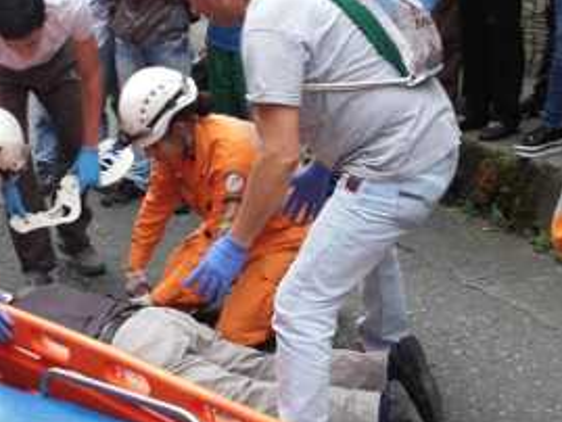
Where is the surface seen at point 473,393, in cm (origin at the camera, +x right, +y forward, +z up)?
(74, 441, -71)

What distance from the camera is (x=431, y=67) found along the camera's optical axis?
3.58 meters

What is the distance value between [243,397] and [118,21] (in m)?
3.19

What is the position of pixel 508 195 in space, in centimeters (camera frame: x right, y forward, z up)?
(122, 625, 8)

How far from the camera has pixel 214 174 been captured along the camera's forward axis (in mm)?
4495

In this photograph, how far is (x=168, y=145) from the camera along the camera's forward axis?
14.7ft

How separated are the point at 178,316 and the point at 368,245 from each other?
90 cm

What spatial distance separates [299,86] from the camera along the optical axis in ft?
10.6

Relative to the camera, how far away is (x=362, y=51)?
3.39m

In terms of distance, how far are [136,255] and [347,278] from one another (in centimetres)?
145

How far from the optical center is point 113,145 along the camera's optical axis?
5.50m

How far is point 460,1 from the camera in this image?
21.7 feet

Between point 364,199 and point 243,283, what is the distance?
106 cm

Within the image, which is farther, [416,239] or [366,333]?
[416,239]

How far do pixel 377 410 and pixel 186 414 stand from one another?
107 centimetres

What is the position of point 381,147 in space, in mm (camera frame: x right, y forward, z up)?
(301, 3461, 192)

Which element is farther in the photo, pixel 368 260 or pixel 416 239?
pixel 416 239

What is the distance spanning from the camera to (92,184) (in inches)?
212

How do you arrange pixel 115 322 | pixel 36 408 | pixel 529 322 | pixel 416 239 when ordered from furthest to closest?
pixel 416 239 → pixel 529 322 → pixel 115 322 → pixel 36 408

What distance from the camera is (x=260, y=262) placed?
440 centimetres

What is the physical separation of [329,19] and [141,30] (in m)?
3.12

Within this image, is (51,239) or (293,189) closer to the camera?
(293,189)

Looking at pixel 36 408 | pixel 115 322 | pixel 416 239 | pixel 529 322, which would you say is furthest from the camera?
pixel 416 239
